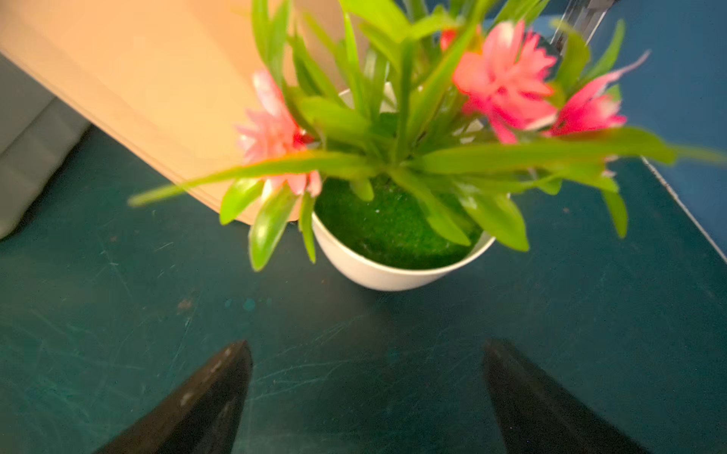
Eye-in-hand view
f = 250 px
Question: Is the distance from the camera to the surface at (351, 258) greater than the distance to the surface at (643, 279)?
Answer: No

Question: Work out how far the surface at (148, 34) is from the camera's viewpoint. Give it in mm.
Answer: 92

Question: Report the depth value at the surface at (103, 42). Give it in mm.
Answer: 94

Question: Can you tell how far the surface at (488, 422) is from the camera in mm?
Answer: 135

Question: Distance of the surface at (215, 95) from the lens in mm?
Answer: 110

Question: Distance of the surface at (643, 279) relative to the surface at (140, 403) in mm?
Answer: 327

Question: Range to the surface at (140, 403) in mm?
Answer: 146

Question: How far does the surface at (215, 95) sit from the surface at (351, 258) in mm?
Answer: 89

